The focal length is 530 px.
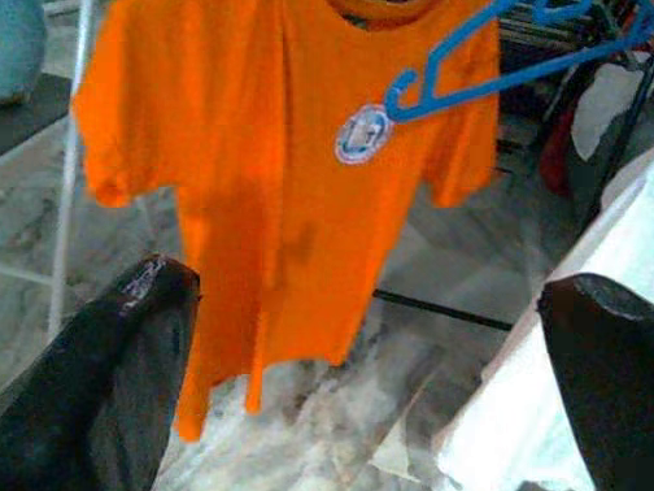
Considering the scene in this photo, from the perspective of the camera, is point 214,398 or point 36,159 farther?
point 214,398

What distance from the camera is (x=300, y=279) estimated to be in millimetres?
659

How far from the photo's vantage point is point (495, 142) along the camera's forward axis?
0.636m

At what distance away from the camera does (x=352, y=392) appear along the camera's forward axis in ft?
3.098

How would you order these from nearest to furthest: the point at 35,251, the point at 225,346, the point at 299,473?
the point at 225,346, the point at 299,473, the point at 35,251

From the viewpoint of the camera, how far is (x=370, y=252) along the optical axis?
0.692 m

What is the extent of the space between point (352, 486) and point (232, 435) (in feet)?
0.688

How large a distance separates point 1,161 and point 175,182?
399 mm

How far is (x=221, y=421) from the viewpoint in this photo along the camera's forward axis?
0.872 metres

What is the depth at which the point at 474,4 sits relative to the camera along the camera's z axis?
1.657 feet

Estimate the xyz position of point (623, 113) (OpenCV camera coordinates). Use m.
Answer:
(0.614, -0.272, 1.099)

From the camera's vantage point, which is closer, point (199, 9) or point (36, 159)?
point (199, 9)

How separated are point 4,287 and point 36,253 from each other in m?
0.104

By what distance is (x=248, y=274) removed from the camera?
0.581 m

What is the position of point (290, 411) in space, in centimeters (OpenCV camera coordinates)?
(-6.4, 28.7, 90.2)

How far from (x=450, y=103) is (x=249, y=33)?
0.813ft

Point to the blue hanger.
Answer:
(519,50)

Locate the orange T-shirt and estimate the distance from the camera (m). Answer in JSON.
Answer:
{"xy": [287, 179], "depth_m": 0.524}

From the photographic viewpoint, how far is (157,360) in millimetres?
80
